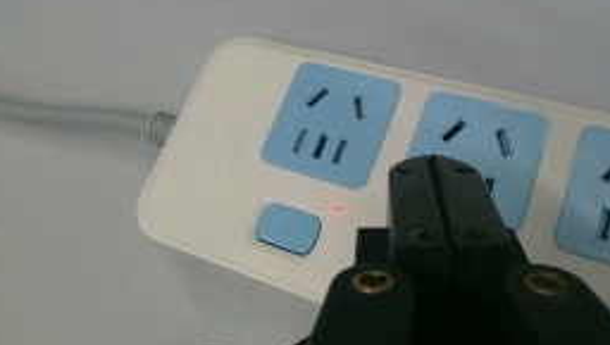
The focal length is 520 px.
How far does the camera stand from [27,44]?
25.0cm

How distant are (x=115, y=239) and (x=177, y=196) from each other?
51 mm

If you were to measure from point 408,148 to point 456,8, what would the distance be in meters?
0.07

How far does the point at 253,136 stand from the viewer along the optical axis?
0.16 m

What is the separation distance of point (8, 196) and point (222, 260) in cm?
12.0

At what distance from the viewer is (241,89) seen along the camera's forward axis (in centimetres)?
16.4

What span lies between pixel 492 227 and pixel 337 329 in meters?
0.03

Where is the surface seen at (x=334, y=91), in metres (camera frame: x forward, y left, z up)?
(0.153, -0.009, 0.024)

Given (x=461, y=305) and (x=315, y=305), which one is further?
(x=315, y=305)

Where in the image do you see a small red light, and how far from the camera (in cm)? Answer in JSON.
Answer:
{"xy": [337, 208], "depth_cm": 14.1}

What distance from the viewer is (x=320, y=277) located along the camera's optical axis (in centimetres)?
13.7

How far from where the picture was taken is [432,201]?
3.18 inches

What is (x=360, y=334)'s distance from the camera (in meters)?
0.06

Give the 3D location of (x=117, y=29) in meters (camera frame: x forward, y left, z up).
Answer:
(0.234, 0.079, 0.062)

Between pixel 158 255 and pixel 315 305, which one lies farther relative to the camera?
pixel 158 255

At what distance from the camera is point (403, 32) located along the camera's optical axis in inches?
7.30

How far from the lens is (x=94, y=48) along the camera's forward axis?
0.770 feet
